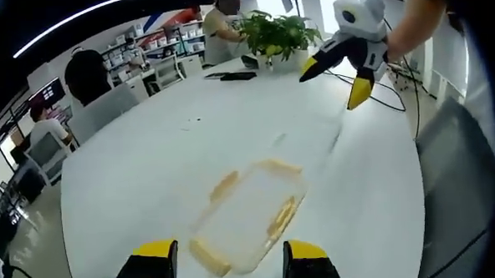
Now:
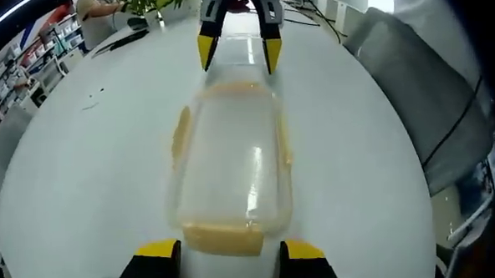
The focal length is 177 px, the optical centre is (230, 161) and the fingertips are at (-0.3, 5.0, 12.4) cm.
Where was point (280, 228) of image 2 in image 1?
[245, 271]
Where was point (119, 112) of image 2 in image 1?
[202, 146]
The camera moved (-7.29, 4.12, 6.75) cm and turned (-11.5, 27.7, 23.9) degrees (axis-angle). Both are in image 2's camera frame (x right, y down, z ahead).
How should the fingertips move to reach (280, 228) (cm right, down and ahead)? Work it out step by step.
Match in image 1: (245, 271)
Lens distortion: too large to triangulate
Depth ≈ 13.6 cm
Right of the camera ≈ 4.2 cm
Down from the camera ≈ 5.6 cm
From the fingertips = (right, down, depth) − fingertips = (4.2, 5.6, 13.6) − (-0.3, 5.0, 12.4) = (4.5, 0.6, 1.2) cm
Would closing now pinch that exact spot? maybe
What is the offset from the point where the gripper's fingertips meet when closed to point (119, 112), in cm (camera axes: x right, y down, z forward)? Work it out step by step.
Match in image 1: (202, 146)
Lens distortion: too large to triangulate
Depth ≈ 23.9 cm
Right of the camera ≈ -18.1 cm
Down from the camera ≈ -8.0 cm
From the fingertips = (right, down, depth) − fingertips = (-18.1, -8.0, 23.9) − (-0.3, 5.0, 12.4) = (-17.8, -13.0, 11.5) cm
Would closing now pinch that exact spot? no
